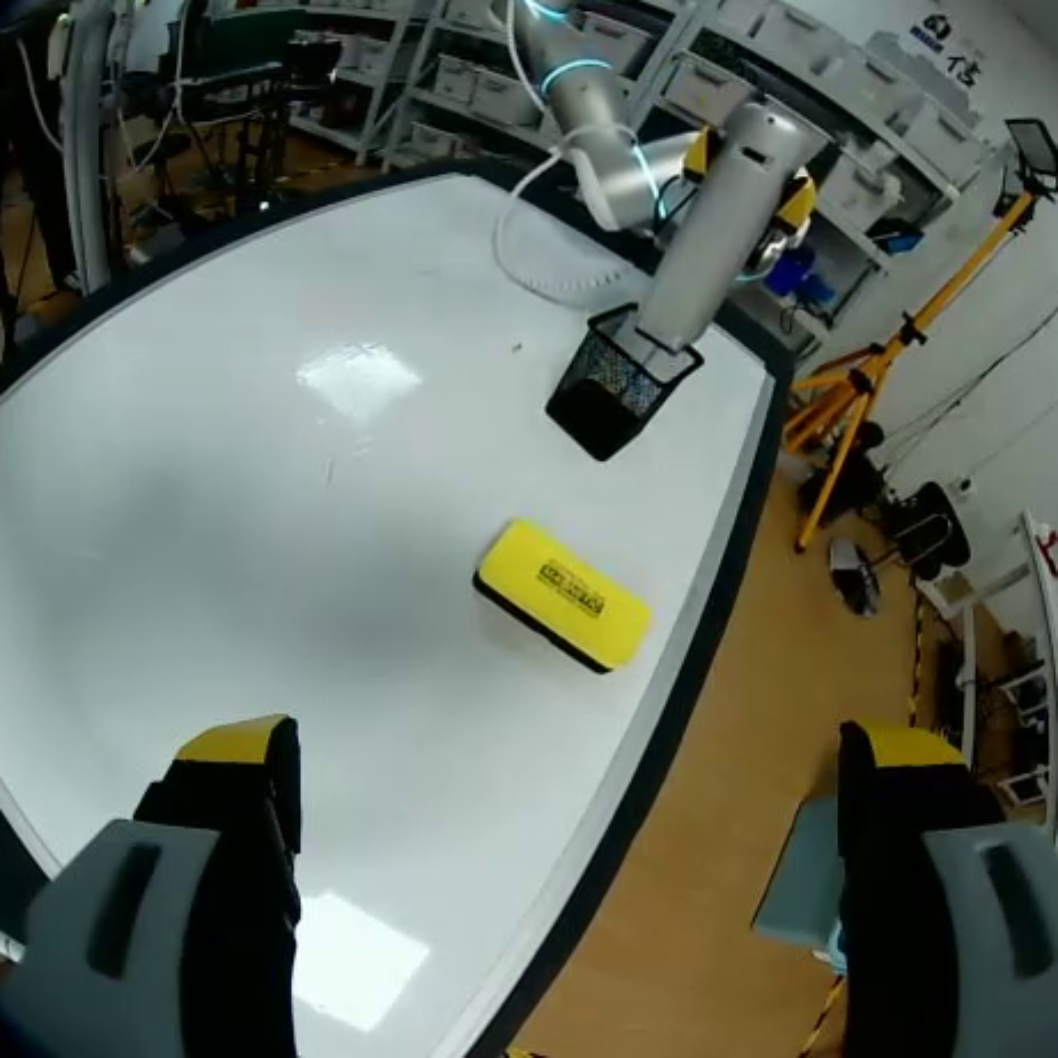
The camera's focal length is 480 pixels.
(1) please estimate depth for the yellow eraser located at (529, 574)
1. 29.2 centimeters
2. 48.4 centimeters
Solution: 1
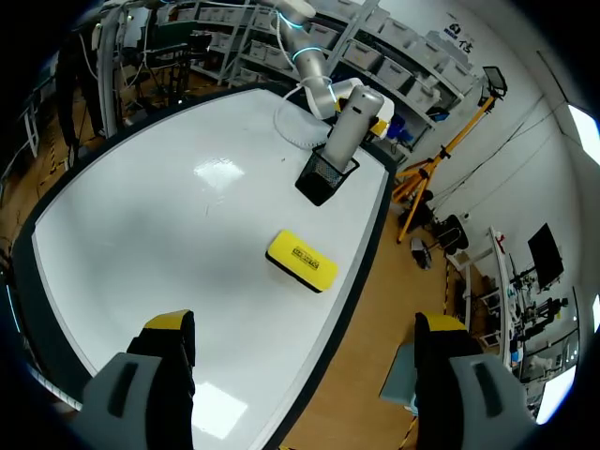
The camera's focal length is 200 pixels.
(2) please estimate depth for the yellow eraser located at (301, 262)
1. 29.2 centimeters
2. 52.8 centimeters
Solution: 1
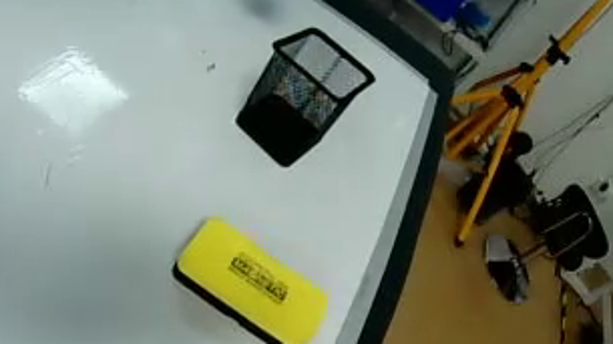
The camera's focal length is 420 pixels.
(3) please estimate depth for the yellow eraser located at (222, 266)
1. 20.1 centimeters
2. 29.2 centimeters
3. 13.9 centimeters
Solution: 2
